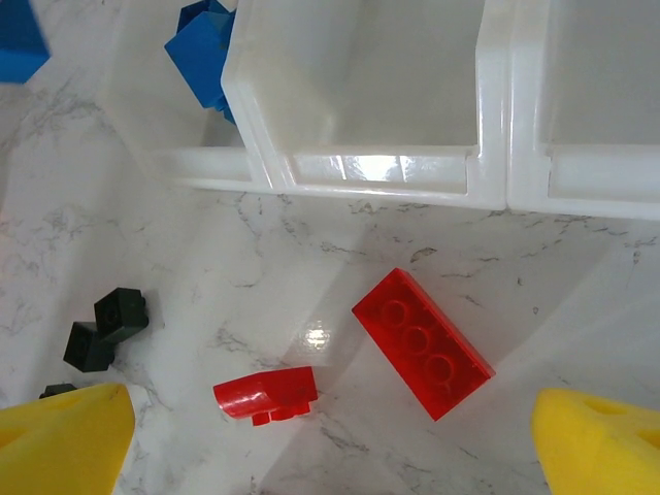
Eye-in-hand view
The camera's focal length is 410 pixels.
1. I need the translucent red lego at 427,350 at the smaller red lego at 281,394. Do I move it left or right in the picture?
Left
2. moving the gripper 0.043 metres forward: do the fingertips end up past the translucent red lego at 427,350?
No
